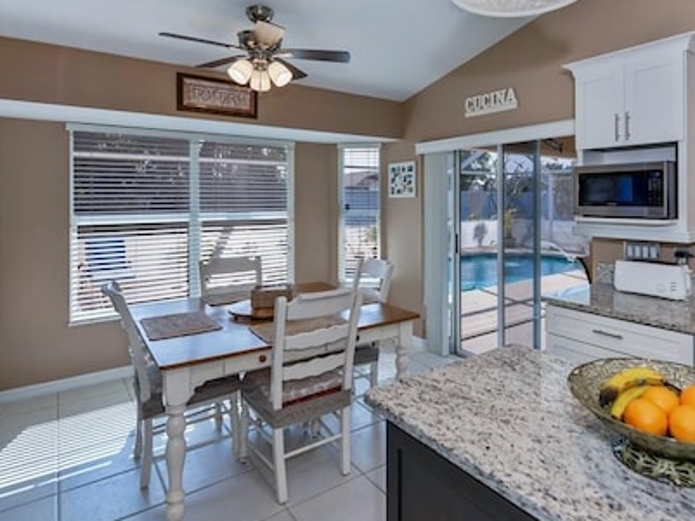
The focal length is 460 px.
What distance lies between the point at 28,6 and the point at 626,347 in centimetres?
369

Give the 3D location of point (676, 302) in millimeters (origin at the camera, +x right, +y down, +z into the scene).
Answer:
(1790, 229, 2252)

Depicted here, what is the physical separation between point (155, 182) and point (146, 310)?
154 cm

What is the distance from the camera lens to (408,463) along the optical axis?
3.79 feet

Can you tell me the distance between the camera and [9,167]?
3.79m

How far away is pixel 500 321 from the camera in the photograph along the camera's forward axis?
3.84 m

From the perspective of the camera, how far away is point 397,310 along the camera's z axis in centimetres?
288

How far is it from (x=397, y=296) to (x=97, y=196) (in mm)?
2762

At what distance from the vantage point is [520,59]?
127 inches

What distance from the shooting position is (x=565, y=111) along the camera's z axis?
293cm

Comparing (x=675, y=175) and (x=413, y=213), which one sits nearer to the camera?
(x=675, y=175)

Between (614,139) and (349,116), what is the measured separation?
97.8 inches

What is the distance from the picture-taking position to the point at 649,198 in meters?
2.19

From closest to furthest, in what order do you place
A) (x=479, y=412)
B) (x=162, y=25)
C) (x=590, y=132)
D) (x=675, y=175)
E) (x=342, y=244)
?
(x=479, y=412) → (x=675, y=175) → (x=590, y=132) → (x=162, y=25) → (x=342, y=244)

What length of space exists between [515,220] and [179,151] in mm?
3031

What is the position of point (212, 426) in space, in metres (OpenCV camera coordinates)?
(-0.86, 1.09, 3.34)

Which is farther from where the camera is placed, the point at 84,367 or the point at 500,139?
the point at 84,367

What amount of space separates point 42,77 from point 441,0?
102 inches

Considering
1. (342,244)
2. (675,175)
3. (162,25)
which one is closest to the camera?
(675,175)

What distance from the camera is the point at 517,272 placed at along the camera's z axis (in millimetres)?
3720

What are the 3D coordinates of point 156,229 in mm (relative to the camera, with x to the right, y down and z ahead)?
(-1607, -299, 4293)

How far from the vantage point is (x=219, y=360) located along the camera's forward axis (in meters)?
2.29

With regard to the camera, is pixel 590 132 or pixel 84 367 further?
pixel 84 367
